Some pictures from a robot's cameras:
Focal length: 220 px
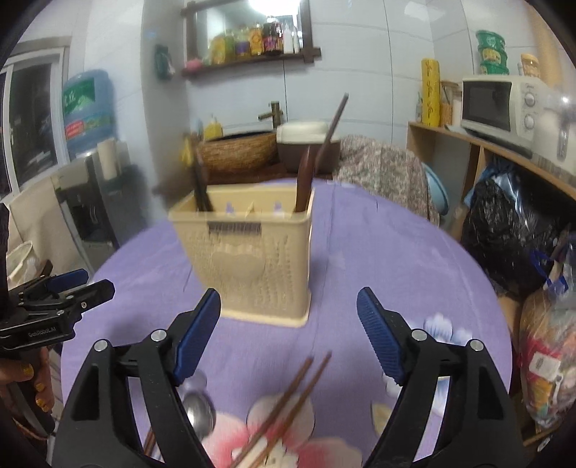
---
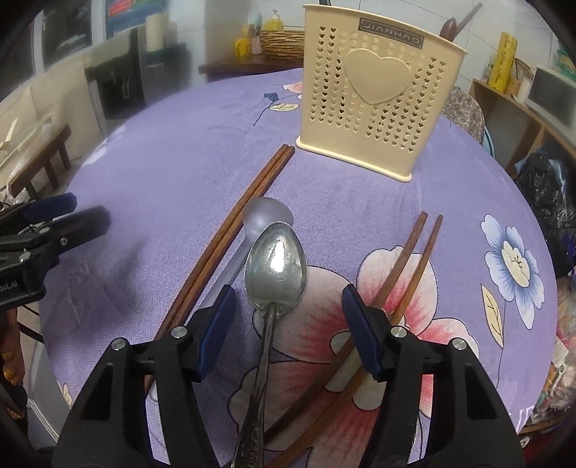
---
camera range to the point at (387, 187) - 7.7 inches
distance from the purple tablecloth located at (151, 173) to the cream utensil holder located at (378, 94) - 8.9 inches
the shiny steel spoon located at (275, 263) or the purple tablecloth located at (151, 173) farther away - The purple tablecloth
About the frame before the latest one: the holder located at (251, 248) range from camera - 7.8 inches
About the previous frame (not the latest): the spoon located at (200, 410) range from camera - 6.0 inches
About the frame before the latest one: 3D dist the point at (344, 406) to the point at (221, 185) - 30.6 inches
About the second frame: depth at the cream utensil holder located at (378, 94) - 5.9 inches
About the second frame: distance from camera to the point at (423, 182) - 8.2 inches
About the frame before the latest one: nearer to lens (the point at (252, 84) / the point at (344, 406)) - The point at (344, 406)
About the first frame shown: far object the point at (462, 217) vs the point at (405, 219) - The point at (462, 217)
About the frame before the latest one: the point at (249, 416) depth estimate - 6.2 inches
